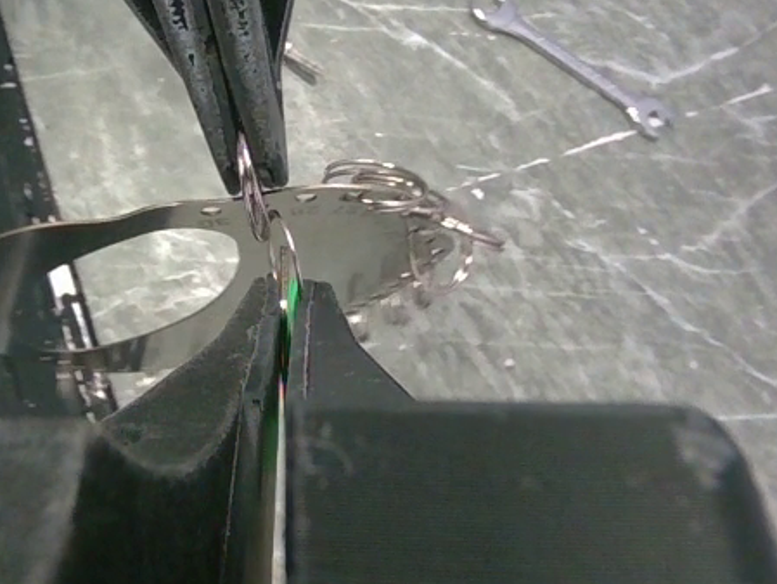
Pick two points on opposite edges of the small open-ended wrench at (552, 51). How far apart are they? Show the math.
Real span ≈ 15.3 cm
Edge pixels: (492, 10), (662, 127)
Span in the image = √((662 - 492)² + (127 - 10)²) = 206 px
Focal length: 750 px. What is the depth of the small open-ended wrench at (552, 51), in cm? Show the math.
Distance = focal length · real span / span in the image = 750 · 15.3 / 206 = 55.7 cm
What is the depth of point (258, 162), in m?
0.143
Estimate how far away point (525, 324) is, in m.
0.470
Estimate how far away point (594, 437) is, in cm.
3.3
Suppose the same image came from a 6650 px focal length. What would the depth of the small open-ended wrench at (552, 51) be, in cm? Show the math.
Distance = focal length · real span / span in the image = 6650 · 15.3 / 206 = 493.9 cm
